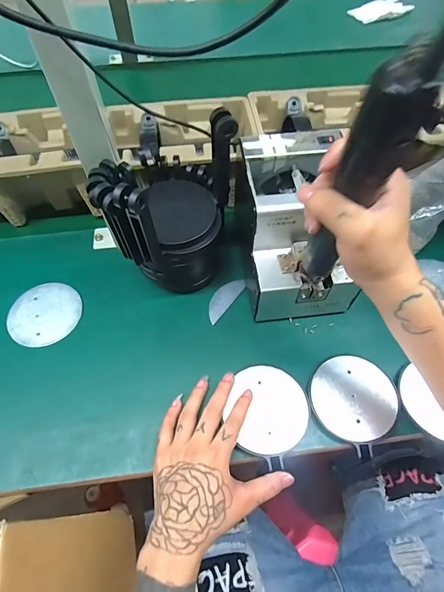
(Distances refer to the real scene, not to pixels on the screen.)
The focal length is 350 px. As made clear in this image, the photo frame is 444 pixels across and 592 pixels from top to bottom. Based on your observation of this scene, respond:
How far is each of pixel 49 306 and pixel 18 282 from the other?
0.071 meters

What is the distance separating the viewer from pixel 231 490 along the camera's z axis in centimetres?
33.0

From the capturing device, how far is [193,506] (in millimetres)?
319

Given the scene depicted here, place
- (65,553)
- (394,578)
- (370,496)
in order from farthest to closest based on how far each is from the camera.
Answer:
1. (370,496)
2. (394,578)
3. (65,553)

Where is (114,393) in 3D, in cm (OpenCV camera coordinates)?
(-12.5, 11.3, 40.6)

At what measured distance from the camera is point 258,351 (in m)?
0.445

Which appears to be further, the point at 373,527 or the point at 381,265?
the point at 373,527

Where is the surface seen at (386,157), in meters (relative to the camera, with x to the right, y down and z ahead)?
(0.105, -0.089, 0.223)

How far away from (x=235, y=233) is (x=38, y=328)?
0.297m

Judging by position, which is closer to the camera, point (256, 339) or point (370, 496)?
point (256, 339)

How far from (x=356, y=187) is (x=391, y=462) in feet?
1.707

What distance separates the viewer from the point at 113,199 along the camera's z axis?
0.307m

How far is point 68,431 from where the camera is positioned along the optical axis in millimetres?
385

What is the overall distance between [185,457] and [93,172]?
303mm

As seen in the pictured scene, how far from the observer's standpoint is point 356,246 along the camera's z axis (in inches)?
10.16

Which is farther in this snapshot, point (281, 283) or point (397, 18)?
point (397, 18)

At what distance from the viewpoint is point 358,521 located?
520 millimetres

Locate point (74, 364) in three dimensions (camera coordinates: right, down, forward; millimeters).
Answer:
(-178, 83, 420)

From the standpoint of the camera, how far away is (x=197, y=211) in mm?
414

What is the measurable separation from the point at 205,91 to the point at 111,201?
614mm

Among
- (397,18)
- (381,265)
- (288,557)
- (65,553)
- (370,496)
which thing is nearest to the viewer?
(381,265)

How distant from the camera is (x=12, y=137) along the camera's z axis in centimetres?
51.8

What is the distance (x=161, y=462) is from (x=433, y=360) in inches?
10.65
